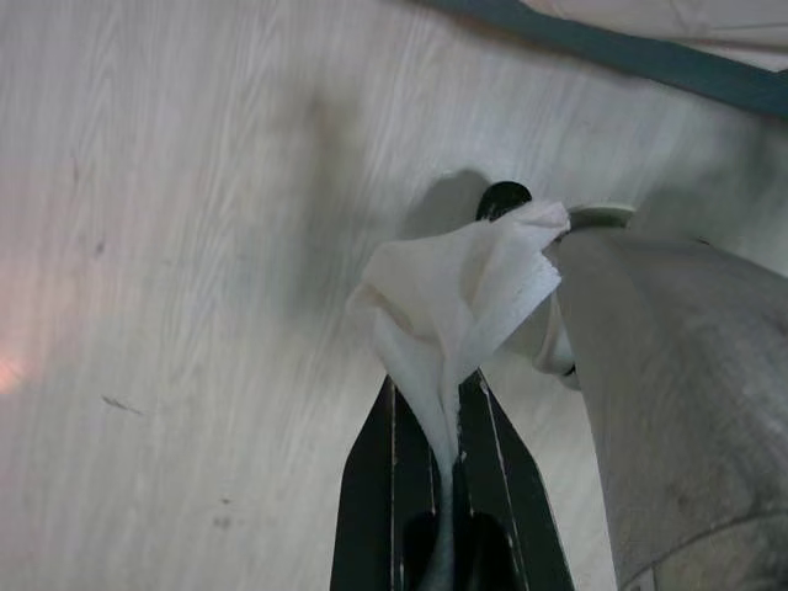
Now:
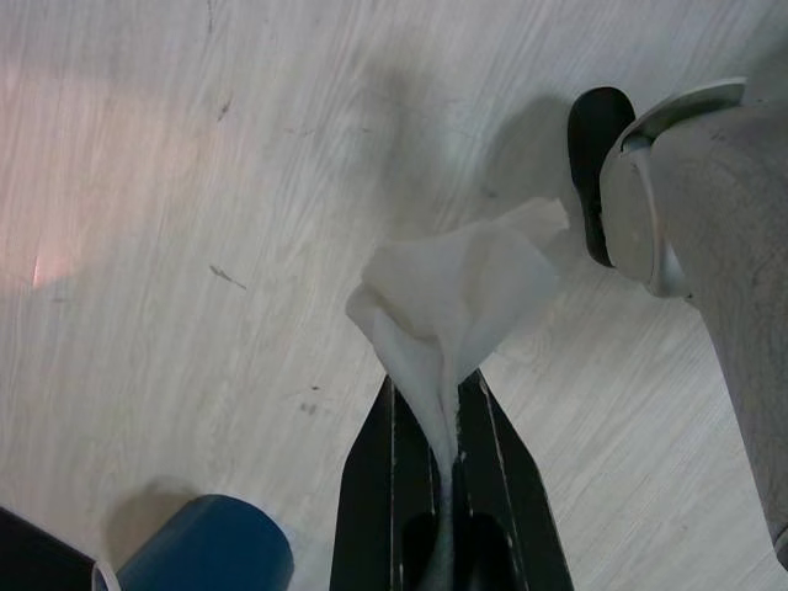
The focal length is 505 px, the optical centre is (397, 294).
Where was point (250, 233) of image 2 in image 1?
[140, 361]
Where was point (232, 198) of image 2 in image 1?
[117, 331]
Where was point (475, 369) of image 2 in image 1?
on the gripper
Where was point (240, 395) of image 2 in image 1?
[150, 520]
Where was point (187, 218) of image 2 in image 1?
[73, 355]
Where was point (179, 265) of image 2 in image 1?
[68, 401]
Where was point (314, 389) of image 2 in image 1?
[225, 503]
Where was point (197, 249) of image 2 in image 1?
[87, 383]
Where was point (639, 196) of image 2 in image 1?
hidden
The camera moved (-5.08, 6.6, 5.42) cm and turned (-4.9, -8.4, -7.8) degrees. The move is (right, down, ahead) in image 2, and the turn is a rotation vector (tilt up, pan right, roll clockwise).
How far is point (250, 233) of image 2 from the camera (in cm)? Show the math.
In image 1: (140, 361)
Lens distortion: small
With the camera's turn undone = (140, 361) rotated by (4.9, 8.4, 7.8) degrees = (225, 287)
Shift in y = 287 - 233 = 54 px
Pixels from centre = 287 - 294 = -7 px
Depth = (focal length · move down - pixels from centre · move ahead) / shift = (505 · 6.6 - (-7) · 5.42) / 54 = (3333 - (-37.94)) / 54 = 3370.94 / 54 = 62.4 cm
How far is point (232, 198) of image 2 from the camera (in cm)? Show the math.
In image 1: (117, 331)
Lens distortion: small
With the camera's turn undone = (117, 331) rotated by (4.9, 8.4, 7.8) degrees = (207, 256)
Shift in y = 256 - 198 = 58 px
Pixels from centre = 256 - 294 = -38 px
Depth = (focal length · move down - pixels from centre · move ahead) / shift = (505 · 6.6 - (-38) · 5.42) / 58 = (3333 - (-205.96)) / 58 = 3538.96 / 58 = 61.0 cm
